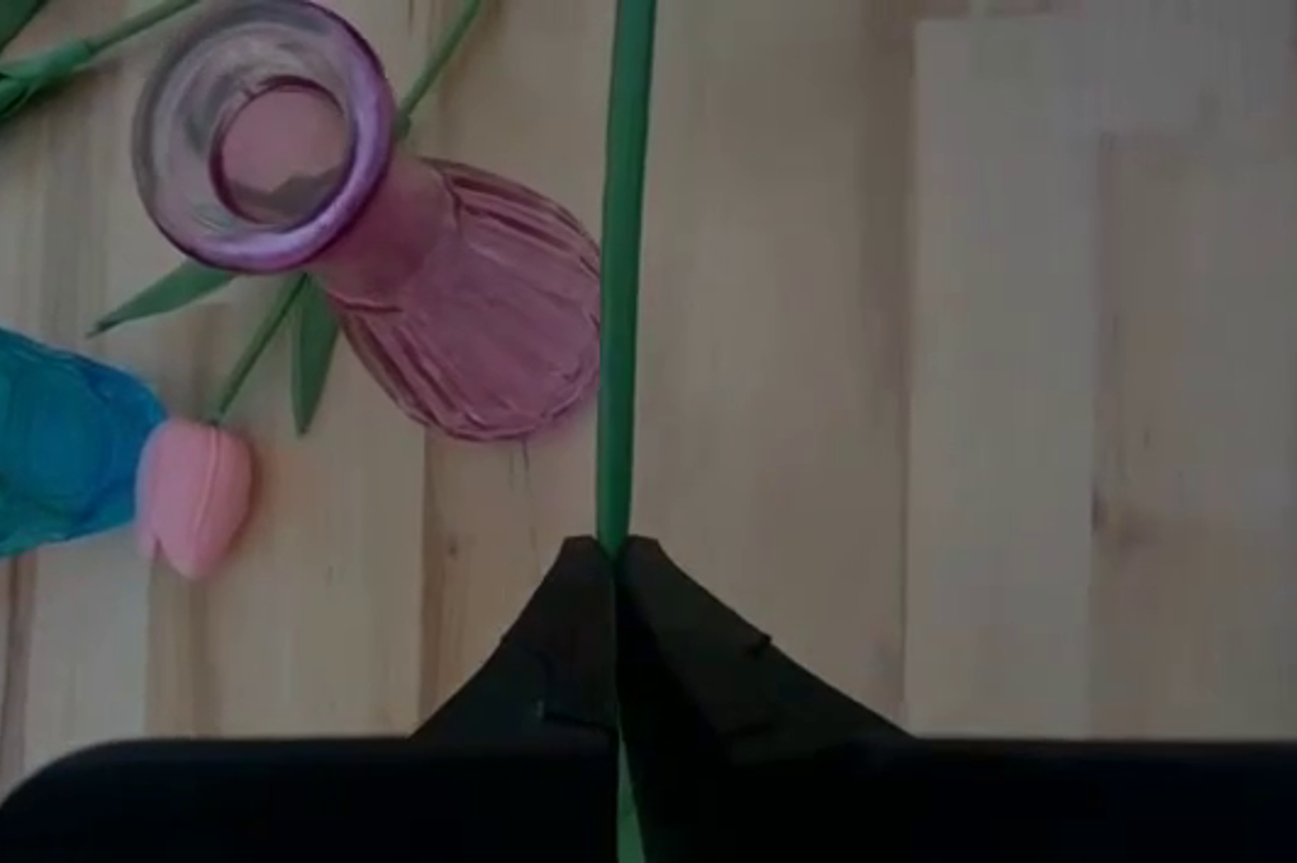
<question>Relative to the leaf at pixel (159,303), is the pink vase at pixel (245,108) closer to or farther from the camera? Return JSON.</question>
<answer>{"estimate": "closer"}</answer>
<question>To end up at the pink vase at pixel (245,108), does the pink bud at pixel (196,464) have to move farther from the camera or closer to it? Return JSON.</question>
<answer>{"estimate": "closer"}</answer>
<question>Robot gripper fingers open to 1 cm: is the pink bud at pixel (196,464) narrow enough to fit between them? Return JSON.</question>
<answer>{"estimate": false}</answer>
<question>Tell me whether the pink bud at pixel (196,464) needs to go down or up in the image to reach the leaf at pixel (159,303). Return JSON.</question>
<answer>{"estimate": "up"}</answer>
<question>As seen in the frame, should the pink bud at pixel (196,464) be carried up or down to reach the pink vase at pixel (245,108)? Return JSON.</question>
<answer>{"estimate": "up"}</answer>
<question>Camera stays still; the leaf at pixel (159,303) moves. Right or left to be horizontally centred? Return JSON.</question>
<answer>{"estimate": "right"}</answer>
